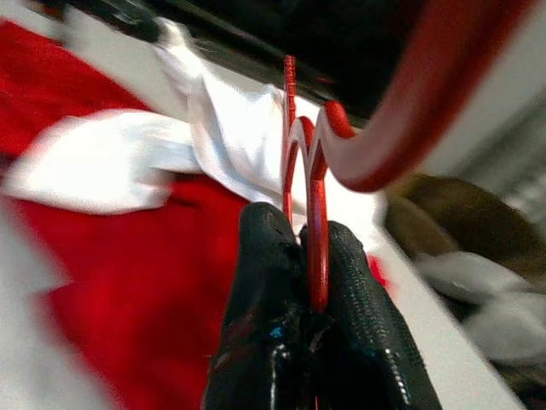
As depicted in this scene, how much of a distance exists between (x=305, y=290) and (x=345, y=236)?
0.019 m

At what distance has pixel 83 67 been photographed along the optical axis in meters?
0.373

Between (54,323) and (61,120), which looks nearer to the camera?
(54,323)

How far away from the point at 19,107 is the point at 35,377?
176mm

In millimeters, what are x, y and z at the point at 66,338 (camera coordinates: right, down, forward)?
(-118, 79, 198)

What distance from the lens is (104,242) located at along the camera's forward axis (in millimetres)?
203

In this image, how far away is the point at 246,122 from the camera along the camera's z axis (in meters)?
0.225

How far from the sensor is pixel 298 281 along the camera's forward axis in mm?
64

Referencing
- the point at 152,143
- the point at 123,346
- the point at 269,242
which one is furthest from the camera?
the point at 152,143

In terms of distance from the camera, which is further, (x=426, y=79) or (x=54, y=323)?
(x=54, y=323)

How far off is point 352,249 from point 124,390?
17.0 cm

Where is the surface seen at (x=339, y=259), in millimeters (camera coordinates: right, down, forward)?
(13, 11, 68)

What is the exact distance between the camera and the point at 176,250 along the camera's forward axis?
20.5 cm

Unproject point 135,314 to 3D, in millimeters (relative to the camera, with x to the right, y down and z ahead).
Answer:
(-77, 64, 194)

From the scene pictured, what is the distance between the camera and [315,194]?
7.0 cm

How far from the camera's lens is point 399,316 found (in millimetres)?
63

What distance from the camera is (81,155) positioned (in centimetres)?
21.7

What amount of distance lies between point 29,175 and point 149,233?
7.5cm

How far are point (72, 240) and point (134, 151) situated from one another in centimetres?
6.9

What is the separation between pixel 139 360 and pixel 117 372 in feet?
0.038

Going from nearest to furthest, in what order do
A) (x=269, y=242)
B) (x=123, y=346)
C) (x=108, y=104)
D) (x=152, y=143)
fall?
(x=269, y=242)
(x=123, y=346)
(x=152, y=143)
(x=108, y=104)

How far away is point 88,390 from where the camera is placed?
0.191 m
